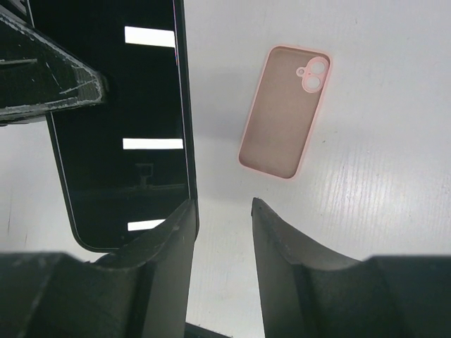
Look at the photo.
### how far sideways is the black phone at (124, 149) from the tool tip
52 millimetres to the left

### how far sideways is the phone case at (293, 80) from the tool tip
79 millimetres to the right

### How far forward until the jaws are level with the phone case at (293, 80)?
203 millimetres

### In the approach direction, what's the distance between the fingertips and the black phone at (124, 149)?
19 millimetres

